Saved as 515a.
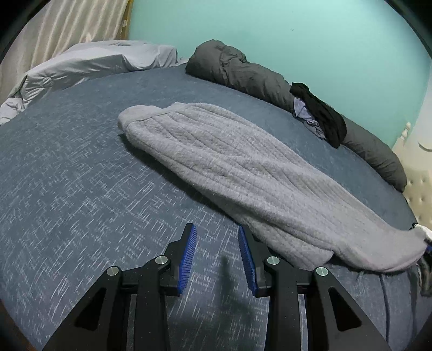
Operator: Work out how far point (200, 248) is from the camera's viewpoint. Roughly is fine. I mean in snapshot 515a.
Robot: About 0.16 meters.
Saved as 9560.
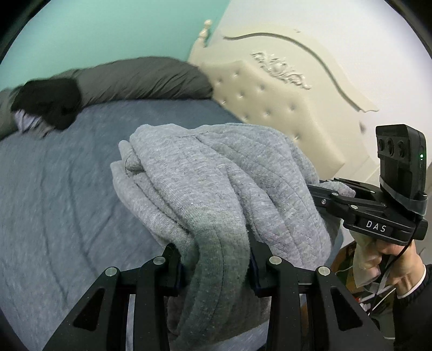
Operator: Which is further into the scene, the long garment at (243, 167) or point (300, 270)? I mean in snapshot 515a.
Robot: The long garment at (243, 167).
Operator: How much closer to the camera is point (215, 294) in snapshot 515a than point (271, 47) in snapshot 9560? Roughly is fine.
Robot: 0.48 meters.
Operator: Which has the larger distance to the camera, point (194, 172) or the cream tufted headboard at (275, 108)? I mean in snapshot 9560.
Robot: The cream tufted headboard at (275, 108).
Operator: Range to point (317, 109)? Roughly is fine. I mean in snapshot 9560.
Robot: About 0.59 meters.
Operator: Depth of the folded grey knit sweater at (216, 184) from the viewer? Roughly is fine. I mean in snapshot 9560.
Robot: About 0.11 meters.
